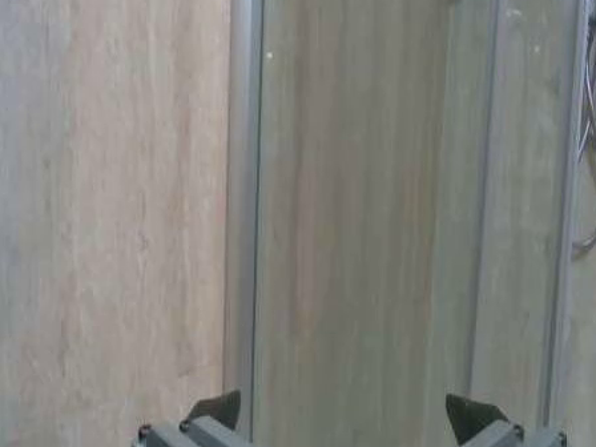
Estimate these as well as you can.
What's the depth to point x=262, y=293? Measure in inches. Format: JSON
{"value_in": 27.0}

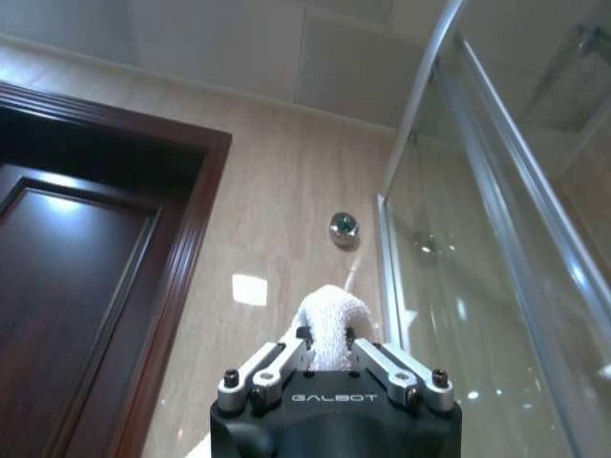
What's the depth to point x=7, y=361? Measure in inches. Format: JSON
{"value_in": 26.5}

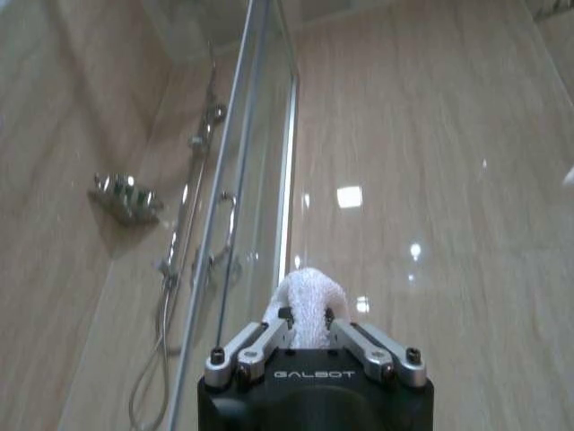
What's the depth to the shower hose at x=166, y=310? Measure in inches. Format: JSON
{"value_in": 41.2}

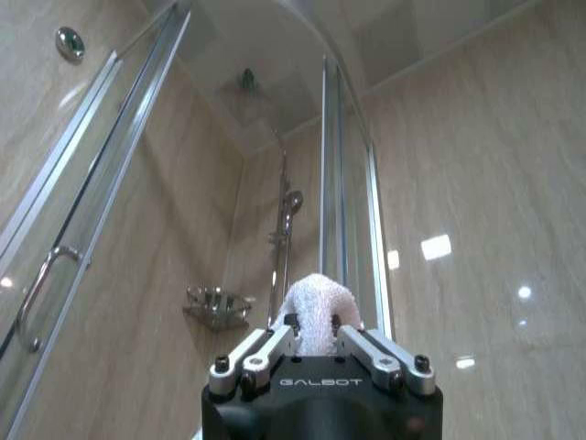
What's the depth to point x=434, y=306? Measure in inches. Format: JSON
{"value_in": 35.8}

